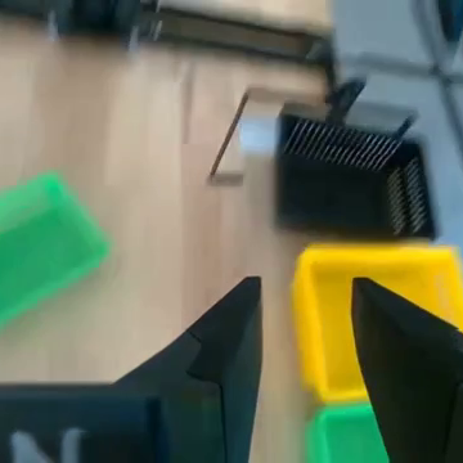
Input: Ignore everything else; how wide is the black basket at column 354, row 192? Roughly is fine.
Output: 6 inches
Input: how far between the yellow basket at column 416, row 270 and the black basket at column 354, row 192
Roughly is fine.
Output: 4 inches
